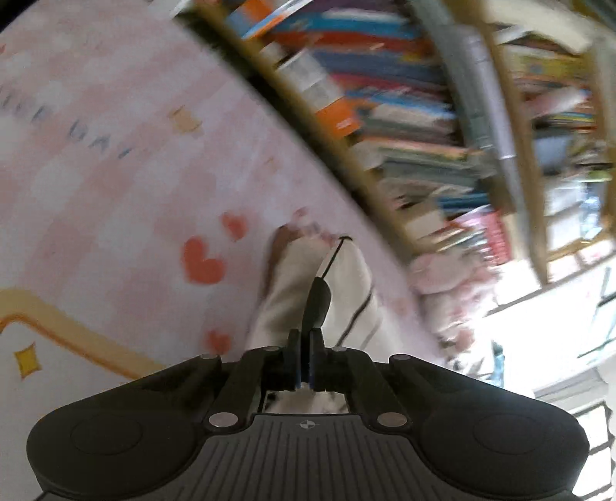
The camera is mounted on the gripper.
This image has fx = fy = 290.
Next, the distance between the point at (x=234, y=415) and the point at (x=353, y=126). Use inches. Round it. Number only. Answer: 16
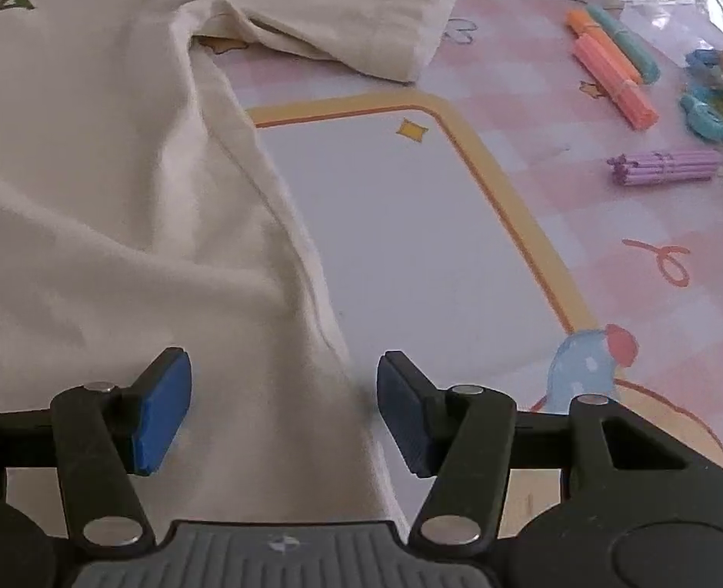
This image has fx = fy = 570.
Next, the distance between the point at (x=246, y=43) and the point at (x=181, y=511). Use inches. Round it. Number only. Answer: 9
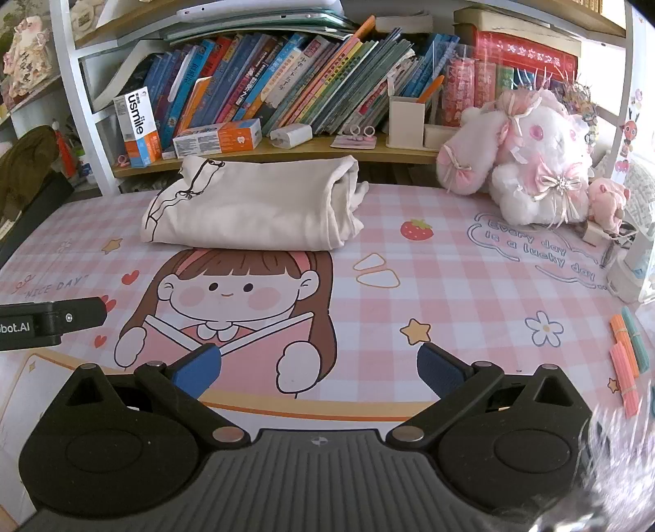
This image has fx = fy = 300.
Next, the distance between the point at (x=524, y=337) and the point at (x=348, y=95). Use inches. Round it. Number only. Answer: 16
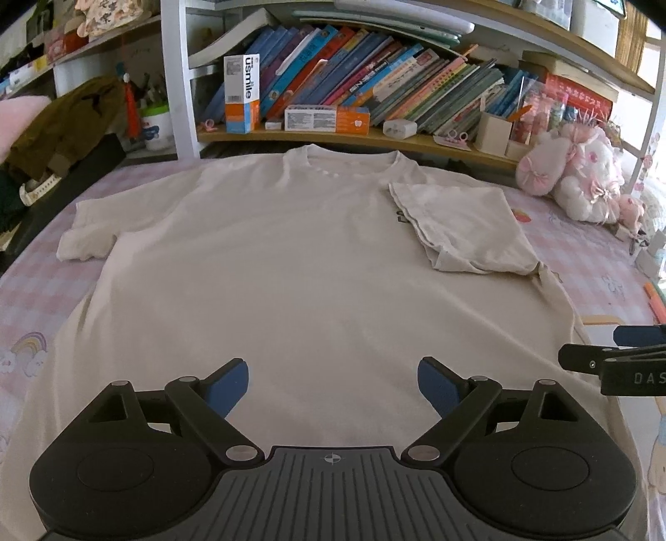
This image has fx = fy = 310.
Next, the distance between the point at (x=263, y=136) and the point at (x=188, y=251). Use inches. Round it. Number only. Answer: 12
